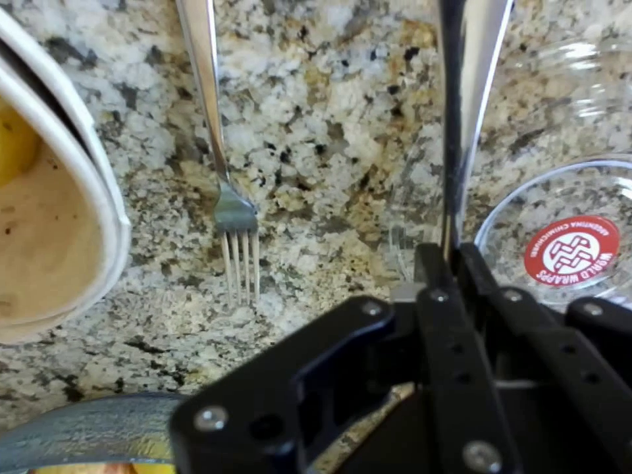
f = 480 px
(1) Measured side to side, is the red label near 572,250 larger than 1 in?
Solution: Yes.
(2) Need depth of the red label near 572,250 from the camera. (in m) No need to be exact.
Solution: 0.27 m.
